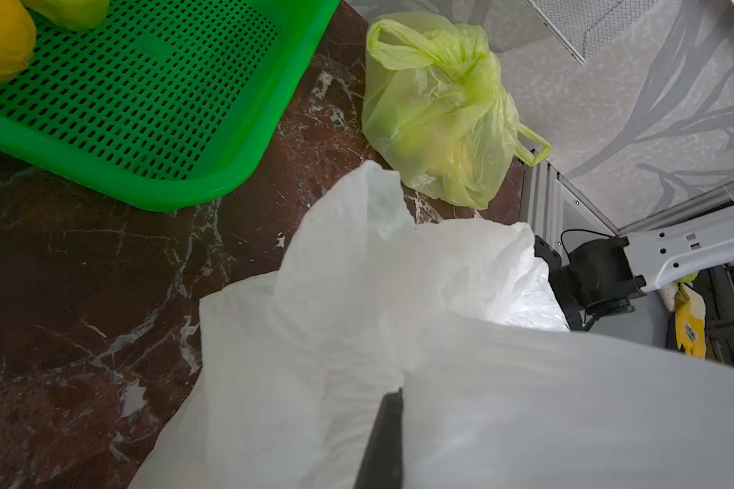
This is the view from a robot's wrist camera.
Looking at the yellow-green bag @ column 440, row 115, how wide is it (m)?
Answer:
0.18 meters.
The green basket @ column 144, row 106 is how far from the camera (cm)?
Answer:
32 centimeters.
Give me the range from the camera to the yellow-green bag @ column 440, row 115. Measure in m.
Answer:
0.43 meters.
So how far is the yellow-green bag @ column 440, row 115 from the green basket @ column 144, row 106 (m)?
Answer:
0.30 meters.
